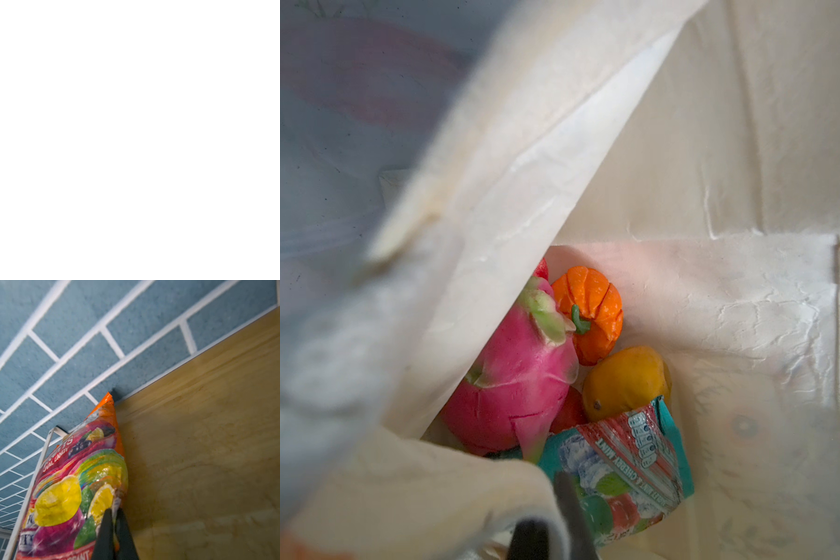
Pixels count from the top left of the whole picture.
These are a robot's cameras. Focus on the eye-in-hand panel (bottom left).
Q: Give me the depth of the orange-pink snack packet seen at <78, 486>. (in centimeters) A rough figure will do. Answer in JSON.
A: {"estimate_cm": 10}
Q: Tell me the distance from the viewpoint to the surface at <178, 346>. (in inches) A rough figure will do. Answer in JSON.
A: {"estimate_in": 7}
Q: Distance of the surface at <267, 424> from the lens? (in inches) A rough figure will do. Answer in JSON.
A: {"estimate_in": 4}
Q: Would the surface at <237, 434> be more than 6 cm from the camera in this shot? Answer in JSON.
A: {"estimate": true}
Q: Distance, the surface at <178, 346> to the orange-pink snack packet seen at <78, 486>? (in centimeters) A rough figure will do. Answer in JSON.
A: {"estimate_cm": 16}
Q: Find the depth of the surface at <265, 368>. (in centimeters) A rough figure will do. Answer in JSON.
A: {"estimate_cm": 14}
